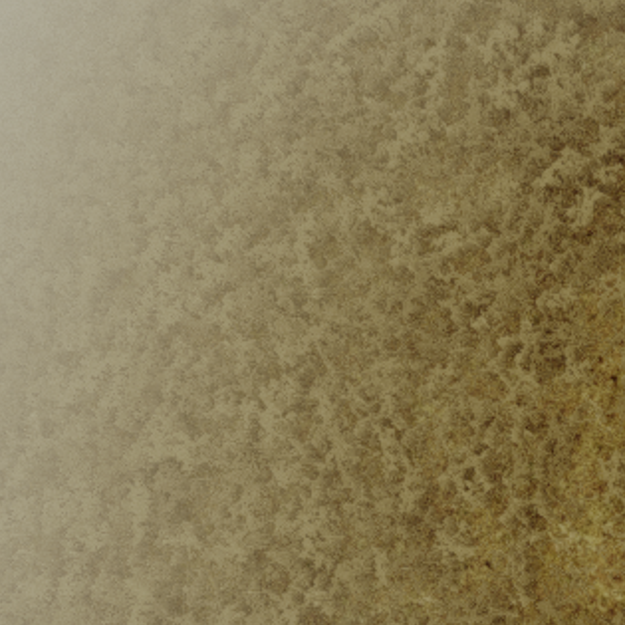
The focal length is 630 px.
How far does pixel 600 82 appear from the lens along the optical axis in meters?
7.48

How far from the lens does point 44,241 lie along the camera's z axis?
13732 millimetres

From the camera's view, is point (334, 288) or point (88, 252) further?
point (88, 252)

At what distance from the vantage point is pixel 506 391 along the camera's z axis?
7.30 meters

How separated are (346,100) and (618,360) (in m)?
5.87

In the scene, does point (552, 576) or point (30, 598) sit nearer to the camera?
point (552, 576)

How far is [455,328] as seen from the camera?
7845 millimetres

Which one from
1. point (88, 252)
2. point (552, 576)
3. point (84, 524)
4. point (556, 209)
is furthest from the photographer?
point (88, 252)

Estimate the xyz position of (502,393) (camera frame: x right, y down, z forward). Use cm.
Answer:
(231, 98, 733)

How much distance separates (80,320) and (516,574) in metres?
9.15

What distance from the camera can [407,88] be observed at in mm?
9571

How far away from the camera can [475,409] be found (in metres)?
7.01

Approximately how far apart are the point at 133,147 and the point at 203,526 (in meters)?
8.06

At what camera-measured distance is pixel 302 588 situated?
8015mm

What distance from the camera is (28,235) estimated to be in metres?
14.8

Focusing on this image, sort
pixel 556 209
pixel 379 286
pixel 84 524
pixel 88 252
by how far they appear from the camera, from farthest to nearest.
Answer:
pixel 88 252 → pixel 84 524 → pixel 379 286 → pixel 556 209

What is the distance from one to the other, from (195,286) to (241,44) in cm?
513

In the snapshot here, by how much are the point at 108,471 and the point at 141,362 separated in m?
1.96

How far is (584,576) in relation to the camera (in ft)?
20.2

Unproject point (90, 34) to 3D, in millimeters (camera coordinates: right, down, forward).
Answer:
(-5006, -6483, 16075)

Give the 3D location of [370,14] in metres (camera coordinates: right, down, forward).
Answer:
(1.02, -4.86, 10.47)

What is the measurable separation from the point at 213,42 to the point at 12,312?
6956 mm

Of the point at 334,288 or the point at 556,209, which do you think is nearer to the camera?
the point at 556,209
